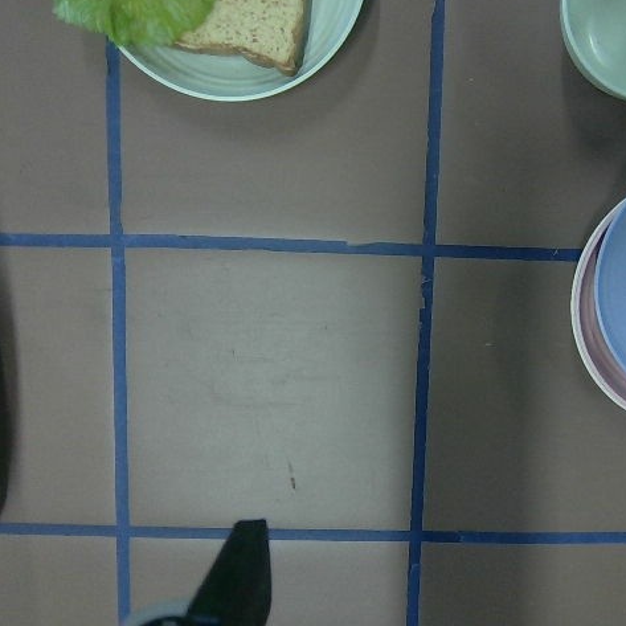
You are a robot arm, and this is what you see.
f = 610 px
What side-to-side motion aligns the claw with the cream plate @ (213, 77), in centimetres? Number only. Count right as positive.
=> -15.6
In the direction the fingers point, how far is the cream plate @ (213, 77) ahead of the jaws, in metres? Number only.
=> 0.317
